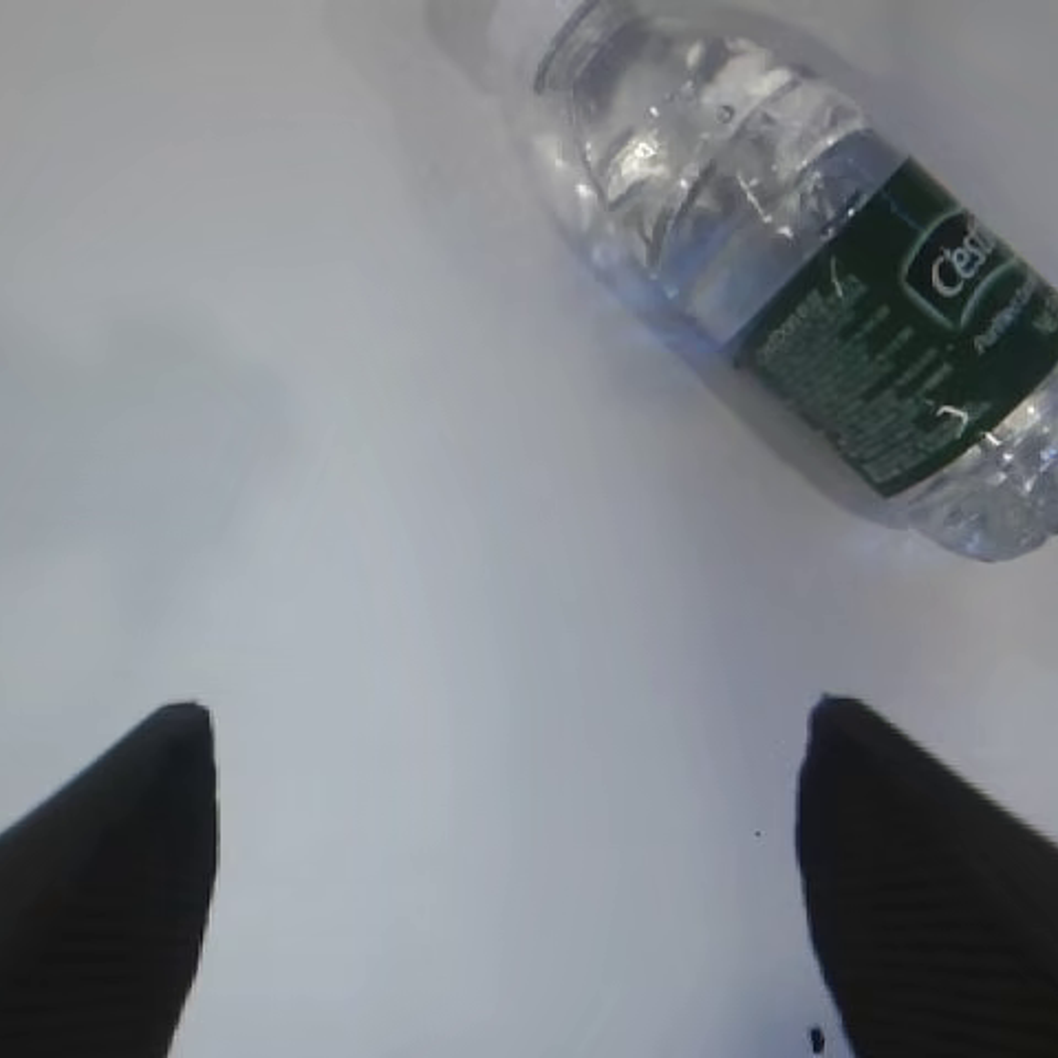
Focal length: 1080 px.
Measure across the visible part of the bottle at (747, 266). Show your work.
True size ≈ 7.3 cm
Edge pixels: (669, 340), (884, 138)
Size in the image = √((884 - 669)² + (340 - 138)²) = 295 px
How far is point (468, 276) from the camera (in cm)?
29.0
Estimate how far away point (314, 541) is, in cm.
29.0
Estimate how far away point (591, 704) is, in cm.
28.9
